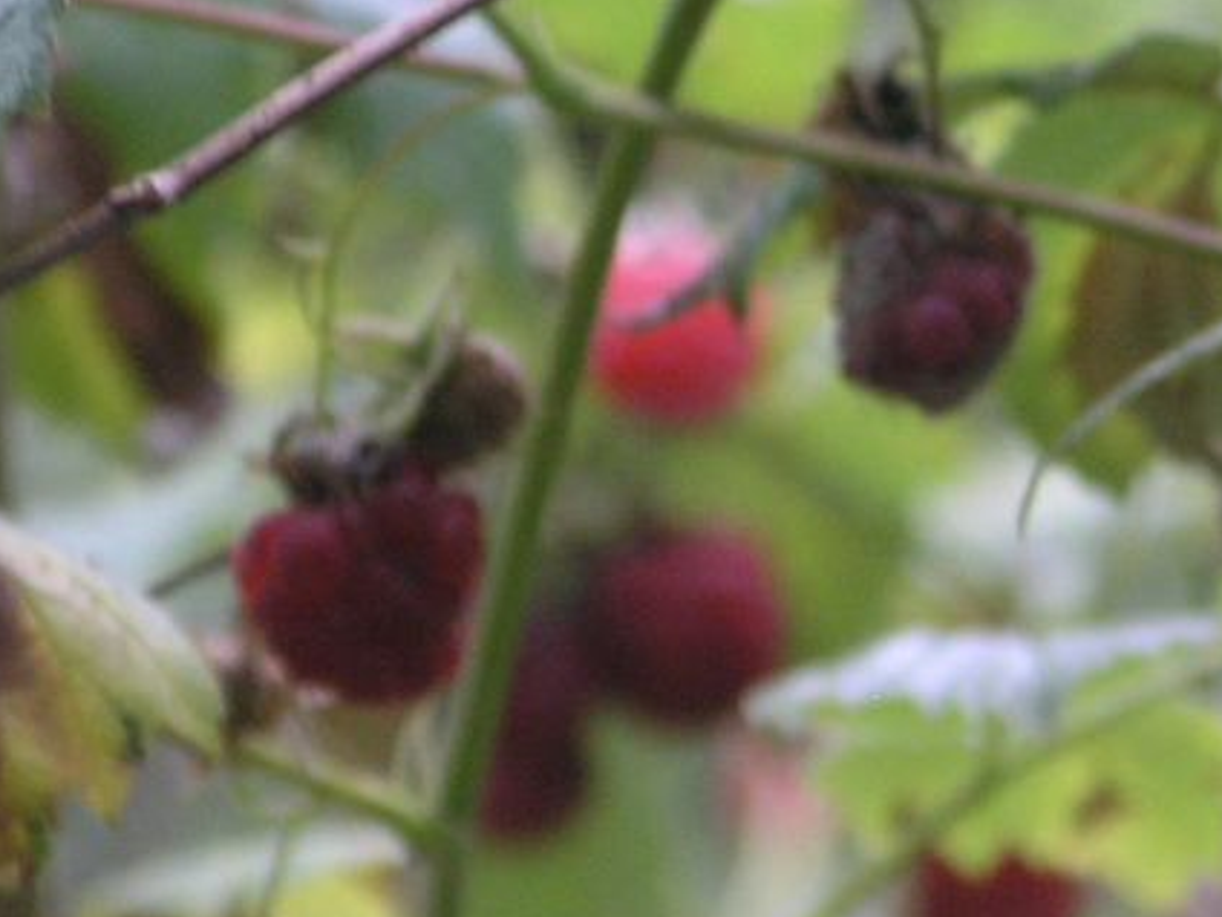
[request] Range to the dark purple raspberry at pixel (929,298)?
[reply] About 27.2 cm.
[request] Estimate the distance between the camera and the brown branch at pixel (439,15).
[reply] About 22.9 cm.
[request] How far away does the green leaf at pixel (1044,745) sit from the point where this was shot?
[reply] About 33.9 cm.
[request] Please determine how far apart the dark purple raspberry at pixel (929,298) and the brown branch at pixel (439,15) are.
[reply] About 5.3 cm.
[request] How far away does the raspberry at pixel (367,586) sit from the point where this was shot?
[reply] About 27.1 cm.
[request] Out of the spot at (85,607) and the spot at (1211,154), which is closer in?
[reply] The spot at (85,607).
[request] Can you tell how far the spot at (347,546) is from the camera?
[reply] About 27.0 cm.
